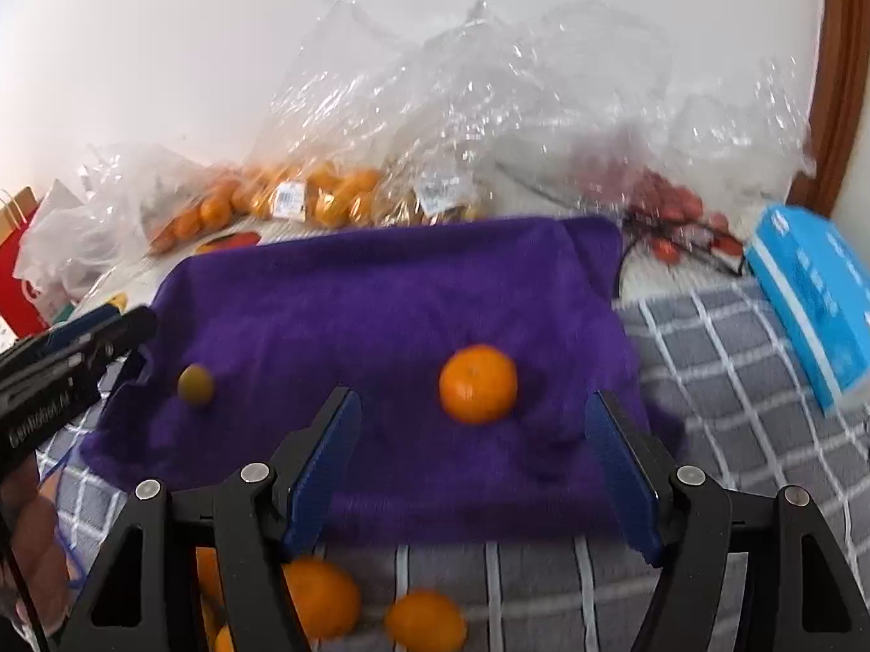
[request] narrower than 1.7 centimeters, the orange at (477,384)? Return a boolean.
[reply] False
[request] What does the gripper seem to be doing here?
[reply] Picking up or sorting fruit
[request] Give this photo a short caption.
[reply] Gripper reaching over fruit on a purple cloth
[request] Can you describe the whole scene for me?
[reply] A black gripper with blue pads reaches over a purple cloth that holds a round orange fruit and a small yellowish-green item. The cloth lies on a grey and white checked surface, with more orange fruit near the gripper. Clear plastic bags of orange and red items sit against a white wall at the back, and a bright blue package is on the right.
